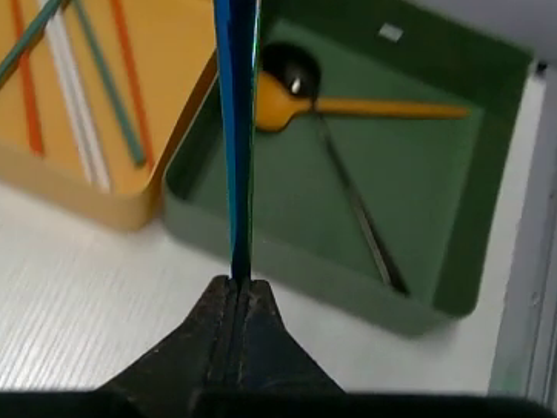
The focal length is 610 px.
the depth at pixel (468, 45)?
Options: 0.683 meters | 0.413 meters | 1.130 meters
0.413 meters
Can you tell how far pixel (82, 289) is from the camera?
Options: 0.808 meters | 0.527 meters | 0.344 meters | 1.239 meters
0.344 meters
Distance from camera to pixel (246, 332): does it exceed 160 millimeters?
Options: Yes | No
No
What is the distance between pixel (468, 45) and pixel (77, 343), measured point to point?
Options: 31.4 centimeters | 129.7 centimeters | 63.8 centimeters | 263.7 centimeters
31.4 centimeters
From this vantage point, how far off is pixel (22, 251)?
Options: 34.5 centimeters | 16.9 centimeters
34.5 centimeters
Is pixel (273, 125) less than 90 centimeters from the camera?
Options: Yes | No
Yes
